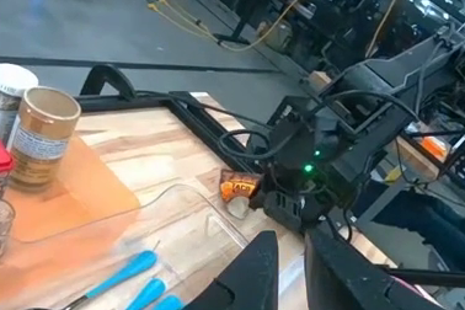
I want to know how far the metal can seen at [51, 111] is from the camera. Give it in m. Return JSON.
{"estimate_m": 0.43}

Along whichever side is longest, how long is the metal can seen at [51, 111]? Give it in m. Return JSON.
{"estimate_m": 0.12}

